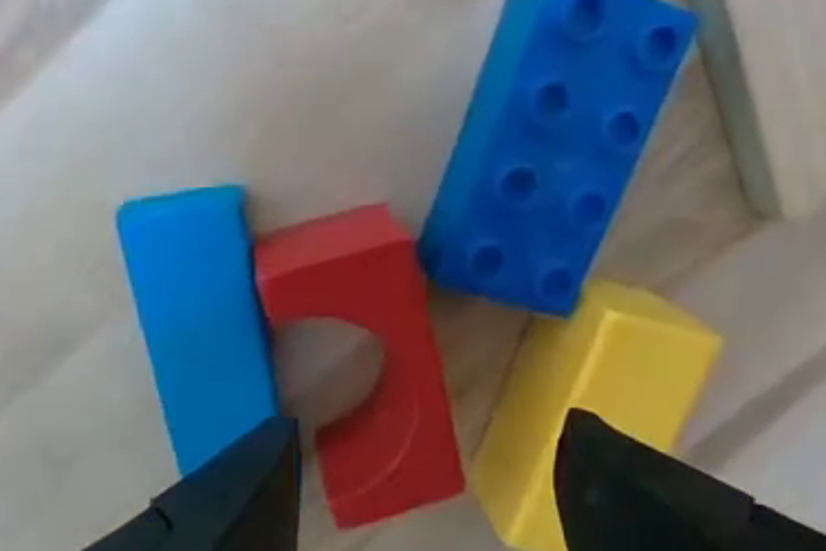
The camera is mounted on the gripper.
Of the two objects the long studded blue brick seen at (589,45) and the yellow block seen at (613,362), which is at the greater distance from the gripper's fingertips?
long studded blue brick
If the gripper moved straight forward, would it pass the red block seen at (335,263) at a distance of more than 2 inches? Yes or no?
no
